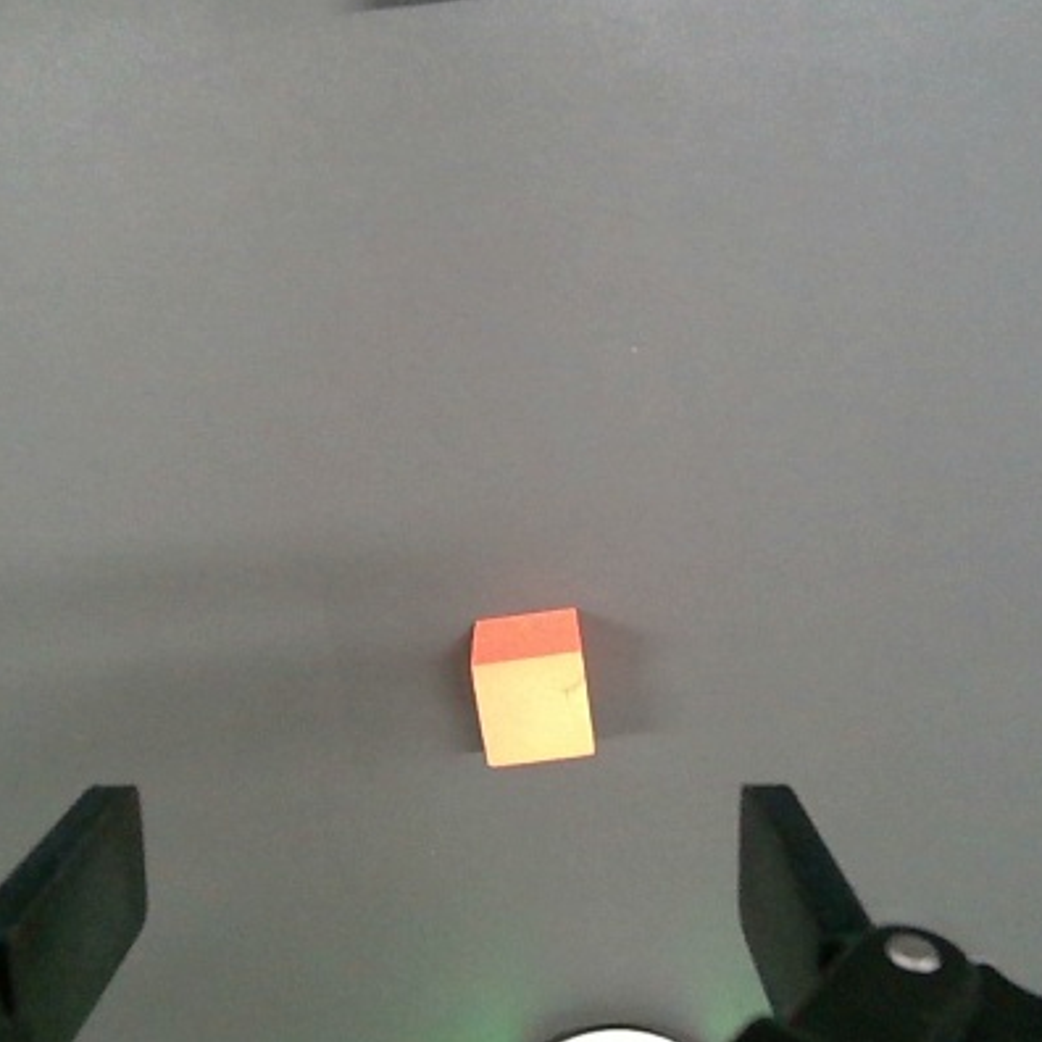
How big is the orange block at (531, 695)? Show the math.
Actual span ≈ 8.5 cm
Opposite edges: (520, 613), (540, 762)
Span in the image = √((540 - 520)² + (762 - 613)²) = 150 px
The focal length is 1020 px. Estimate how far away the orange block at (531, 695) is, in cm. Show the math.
Depth = focal length · actual span / span in the image = 1020 · 8.5 / 150 = 57.8 cm
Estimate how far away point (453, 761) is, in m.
0.628
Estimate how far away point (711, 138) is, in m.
0.533
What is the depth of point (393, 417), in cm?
57.5
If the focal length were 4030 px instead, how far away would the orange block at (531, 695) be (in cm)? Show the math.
Depth = focal length · actual span / span in the image = 4030 · 8.5 / 150 = 228.4 cm
